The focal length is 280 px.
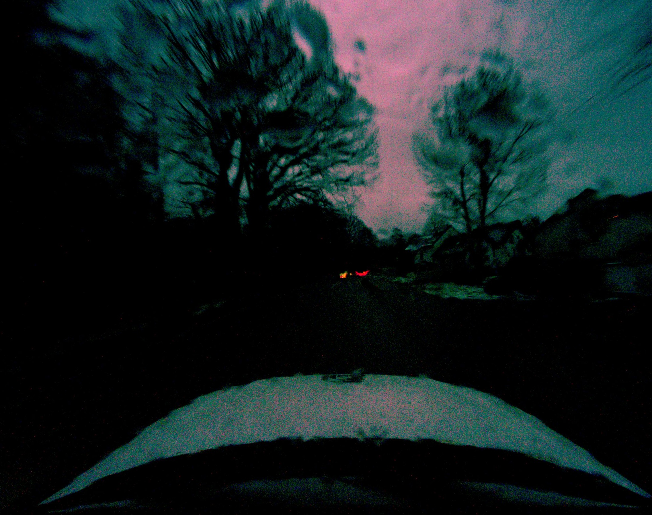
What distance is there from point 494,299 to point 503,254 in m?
60.7

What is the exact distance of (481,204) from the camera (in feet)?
76.2

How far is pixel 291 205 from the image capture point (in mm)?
13895

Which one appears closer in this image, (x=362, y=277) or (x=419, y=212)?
(x=419, y=212)

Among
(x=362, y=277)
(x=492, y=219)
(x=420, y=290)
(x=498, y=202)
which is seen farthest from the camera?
(x=362, y=277)

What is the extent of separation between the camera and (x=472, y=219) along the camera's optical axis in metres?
23.7

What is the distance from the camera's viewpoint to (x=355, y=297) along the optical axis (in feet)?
51.0

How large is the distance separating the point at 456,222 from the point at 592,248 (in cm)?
1822

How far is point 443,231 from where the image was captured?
60226 millimetres

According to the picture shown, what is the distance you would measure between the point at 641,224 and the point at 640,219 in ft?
1.66

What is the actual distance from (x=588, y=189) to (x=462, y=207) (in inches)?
739

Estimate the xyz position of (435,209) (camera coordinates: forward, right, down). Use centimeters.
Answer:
(2446, 990, -423)

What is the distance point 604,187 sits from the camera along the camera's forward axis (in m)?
28.0

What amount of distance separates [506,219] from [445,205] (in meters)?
5.38

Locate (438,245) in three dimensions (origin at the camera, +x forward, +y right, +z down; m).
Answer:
(57.43, 24.07, -2.41)

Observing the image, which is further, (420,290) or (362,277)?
(362,277)

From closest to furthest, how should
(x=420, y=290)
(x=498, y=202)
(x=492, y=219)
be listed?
(x=420, y=290), (x=498, y=202), (x=492, y=219)

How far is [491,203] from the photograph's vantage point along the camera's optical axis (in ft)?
84.1

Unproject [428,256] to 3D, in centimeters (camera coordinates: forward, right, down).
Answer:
(5797, 2226, -4)

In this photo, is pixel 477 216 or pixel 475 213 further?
pixel 475 213

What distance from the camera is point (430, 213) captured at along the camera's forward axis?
2483cm

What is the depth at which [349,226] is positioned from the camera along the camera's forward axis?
71.1 feet

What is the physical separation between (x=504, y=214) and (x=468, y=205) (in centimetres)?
389
